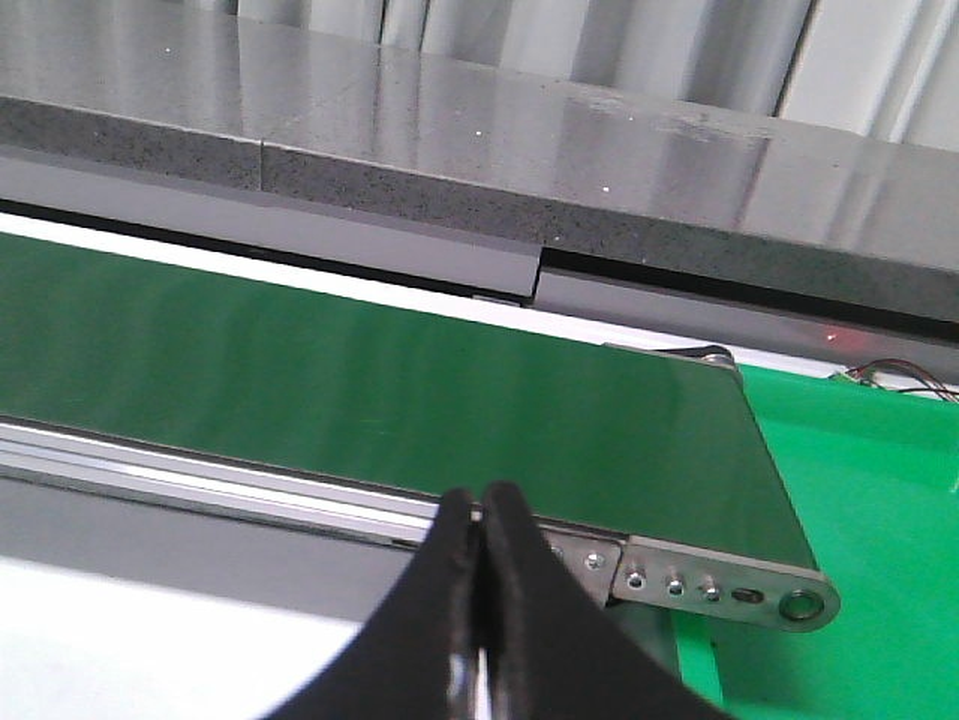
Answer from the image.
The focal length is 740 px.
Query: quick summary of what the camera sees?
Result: A green conveyor belt with a metal side frame sits in front of a speckled grey stone ledge, with bright green surface on the right and dark gripper fingers at the bottom.
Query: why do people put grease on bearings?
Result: It reduces friction and wear between the moving parts.
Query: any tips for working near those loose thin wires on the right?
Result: Don't snag or pull them
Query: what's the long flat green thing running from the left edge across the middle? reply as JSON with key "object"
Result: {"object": "conveyor belt"}
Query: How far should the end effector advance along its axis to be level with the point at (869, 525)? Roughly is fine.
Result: 263 mm
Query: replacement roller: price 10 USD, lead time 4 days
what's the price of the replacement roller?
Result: 10 USD
